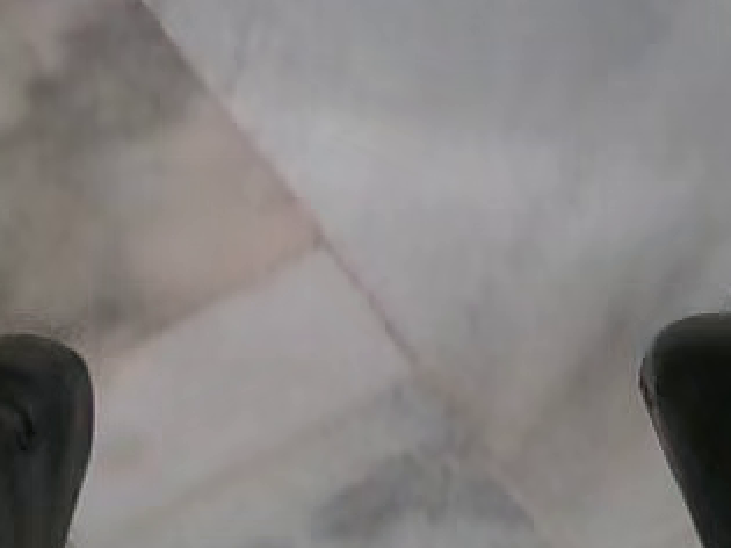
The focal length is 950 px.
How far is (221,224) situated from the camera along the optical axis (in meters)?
0.677

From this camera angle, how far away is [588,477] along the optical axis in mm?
619

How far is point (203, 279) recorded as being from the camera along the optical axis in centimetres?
68.1

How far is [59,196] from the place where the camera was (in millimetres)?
710

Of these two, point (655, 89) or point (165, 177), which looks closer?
point (655, 89)

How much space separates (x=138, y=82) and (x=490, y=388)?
1.100 feet

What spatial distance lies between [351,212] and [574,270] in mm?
153

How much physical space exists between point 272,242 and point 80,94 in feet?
0.620

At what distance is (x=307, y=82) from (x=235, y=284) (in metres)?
0.150

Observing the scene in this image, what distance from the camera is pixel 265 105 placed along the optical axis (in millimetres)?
669

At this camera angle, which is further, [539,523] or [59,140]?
[59,140]

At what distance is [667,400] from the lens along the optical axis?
0.103m

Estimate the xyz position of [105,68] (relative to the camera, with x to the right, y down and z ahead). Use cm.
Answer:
(-19.2, -15.1, 69.9)

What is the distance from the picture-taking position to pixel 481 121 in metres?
0.634

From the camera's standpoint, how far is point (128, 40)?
695mm

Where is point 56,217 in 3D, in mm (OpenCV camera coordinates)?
(-234, -43, 711)

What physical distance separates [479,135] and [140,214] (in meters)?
0.251

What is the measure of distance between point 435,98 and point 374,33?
0.201 feet

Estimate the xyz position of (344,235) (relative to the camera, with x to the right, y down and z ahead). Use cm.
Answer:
(-1.4, -2.5, 65.6)

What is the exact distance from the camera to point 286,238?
26.21 inches
